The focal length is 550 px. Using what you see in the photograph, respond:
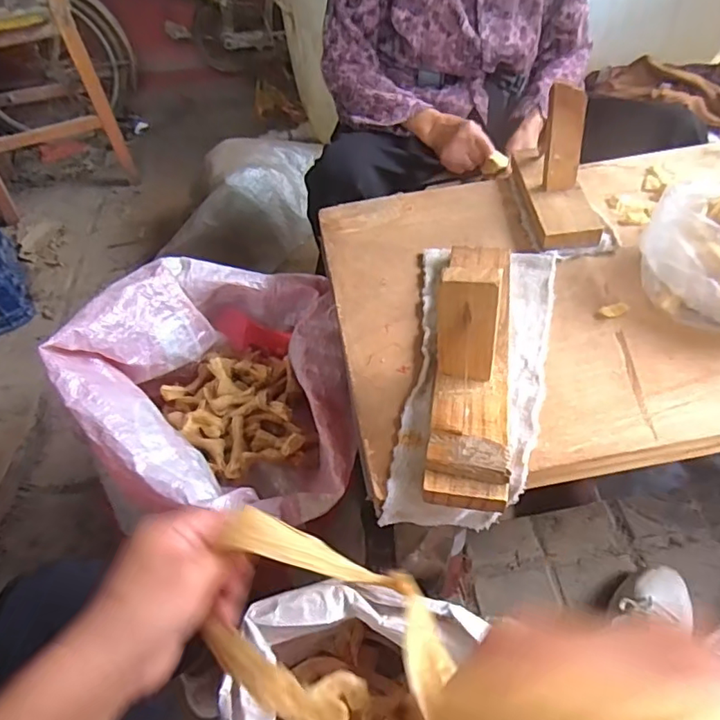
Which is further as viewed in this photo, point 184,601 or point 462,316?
point 462,316

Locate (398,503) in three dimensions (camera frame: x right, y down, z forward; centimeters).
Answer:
(2.9, 10.9, 41.7)

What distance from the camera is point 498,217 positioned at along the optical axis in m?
0.627

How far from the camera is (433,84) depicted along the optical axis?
0.929 m

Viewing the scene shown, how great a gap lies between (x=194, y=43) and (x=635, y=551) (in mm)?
2046

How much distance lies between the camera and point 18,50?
172.8 cm

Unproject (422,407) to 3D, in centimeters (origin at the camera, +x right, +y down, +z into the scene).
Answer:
(5.2, 4.0, 45.6)

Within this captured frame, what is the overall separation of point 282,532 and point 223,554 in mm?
39

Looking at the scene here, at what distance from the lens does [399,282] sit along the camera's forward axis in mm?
568

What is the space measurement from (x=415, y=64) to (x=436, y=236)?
452 mm

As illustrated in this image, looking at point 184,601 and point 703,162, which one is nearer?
point 184,601

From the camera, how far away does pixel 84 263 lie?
1.422 metres

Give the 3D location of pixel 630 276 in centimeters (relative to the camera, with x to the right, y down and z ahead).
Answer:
(26.9, -8.3, 54.5)

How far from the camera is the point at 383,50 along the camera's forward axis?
0.919 meters

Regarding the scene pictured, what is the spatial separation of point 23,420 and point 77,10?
1.384 metres

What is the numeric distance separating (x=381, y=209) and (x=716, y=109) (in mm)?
825

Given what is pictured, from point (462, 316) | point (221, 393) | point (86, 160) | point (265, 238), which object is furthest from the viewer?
point (86, 160)

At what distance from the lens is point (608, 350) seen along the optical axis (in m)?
0.491

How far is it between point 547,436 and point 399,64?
2.444 feet

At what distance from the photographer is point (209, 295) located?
0.695 m

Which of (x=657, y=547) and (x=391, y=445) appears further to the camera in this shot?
(x=657, y=547)

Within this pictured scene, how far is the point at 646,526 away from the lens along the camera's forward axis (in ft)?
2.782

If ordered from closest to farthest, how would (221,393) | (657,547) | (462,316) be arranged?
1. (462,316)
2. (221,393)
3. (657,547)
